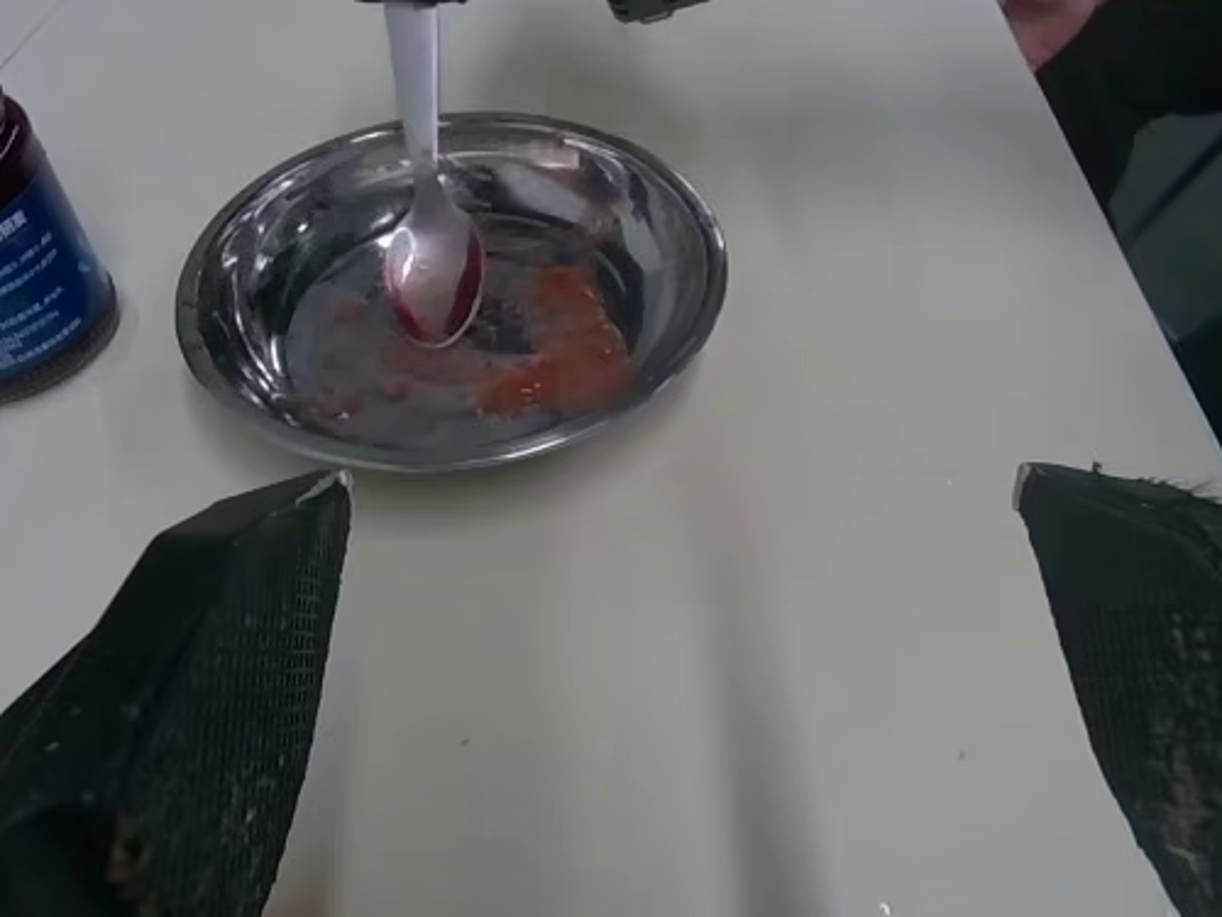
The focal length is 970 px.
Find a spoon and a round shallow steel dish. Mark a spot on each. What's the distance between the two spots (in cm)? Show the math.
Spoon: pixel (431, 250), depth ≈ 27.8 cm
Round shallow steel dish: pixel (292, 336), depth ≈ 25.9 cm
Gap across the image ≈ 4.3 cm
Depth gap = 27.8 − 25.9 = 1.9 cm
Distance = √(gap across the image² + depth gap²) = √(4.3² + 1.9²) = 4.7 cm
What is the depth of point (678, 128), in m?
0.335
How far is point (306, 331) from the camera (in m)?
0.261
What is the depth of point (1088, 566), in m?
0.086
